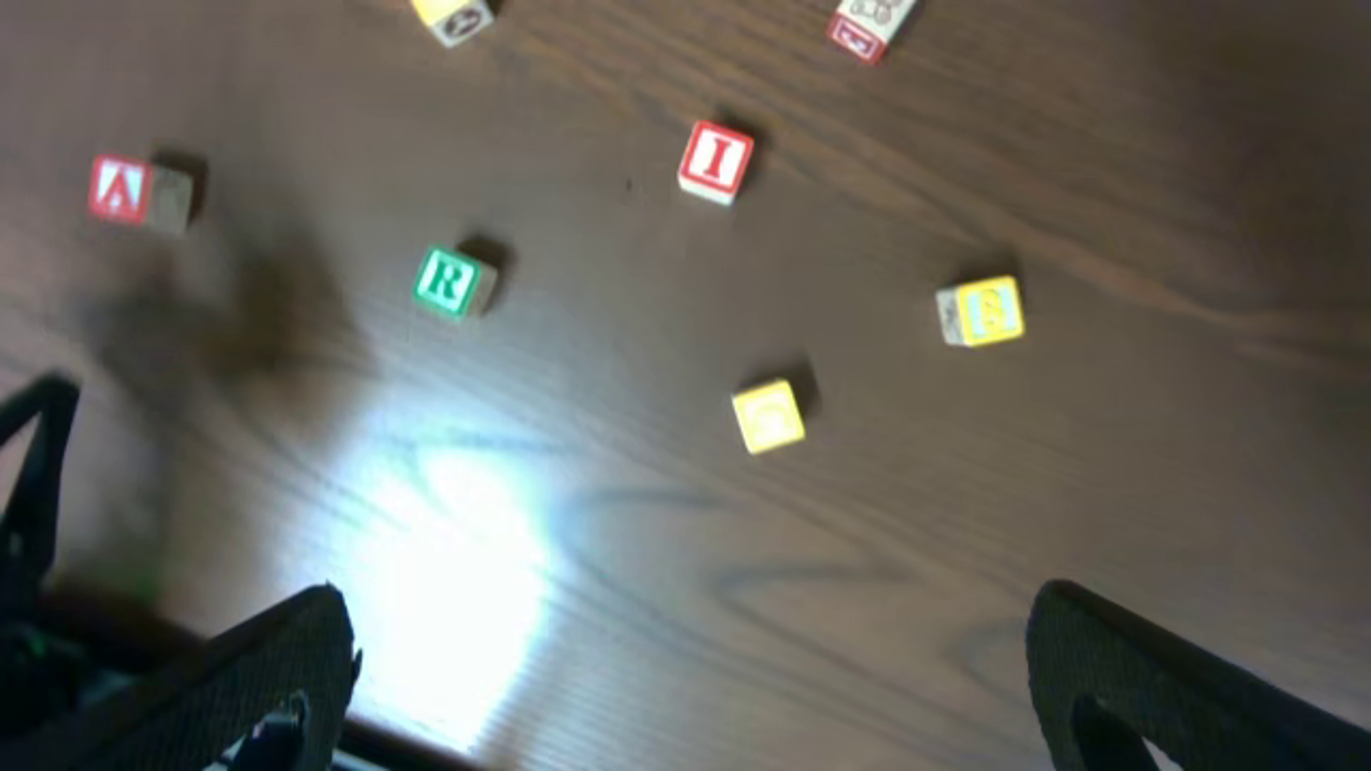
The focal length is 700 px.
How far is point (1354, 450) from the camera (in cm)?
37.3
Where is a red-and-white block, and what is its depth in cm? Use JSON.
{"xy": [716, 159], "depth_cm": 34.5}
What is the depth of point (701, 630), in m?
0.394
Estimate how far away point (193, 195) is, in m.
0.385
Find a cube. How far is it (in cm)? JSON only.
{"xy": [455, 288], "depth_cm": 35.5}
